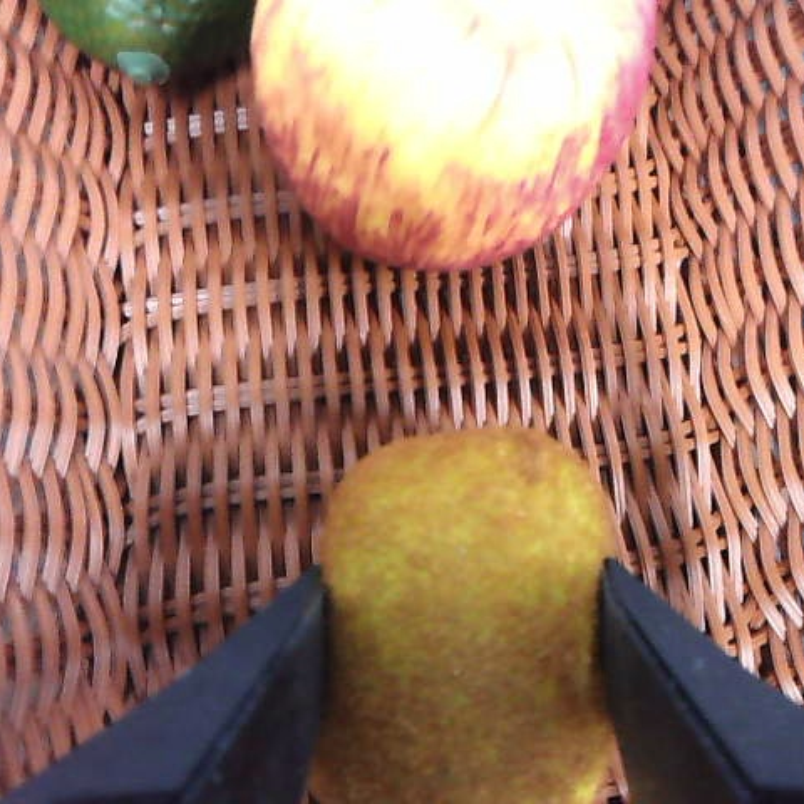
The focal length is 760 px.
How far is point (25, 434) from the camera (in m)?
0.135
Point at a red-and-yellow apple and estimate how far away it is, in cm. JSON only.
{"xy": [454, 119], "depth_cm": 11.7}
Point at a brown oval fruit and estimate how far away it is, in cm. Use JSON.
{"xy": [464, 622], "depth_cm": 10.8}
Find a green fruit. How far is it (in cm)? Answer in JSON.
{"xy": [151, 25], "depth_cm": 14.7}
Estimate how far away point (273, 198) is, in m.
0.175
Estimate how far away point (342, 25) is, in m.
0.114
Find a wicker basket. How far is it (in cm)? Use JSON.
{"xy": [789, 421], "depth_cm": 15.8}
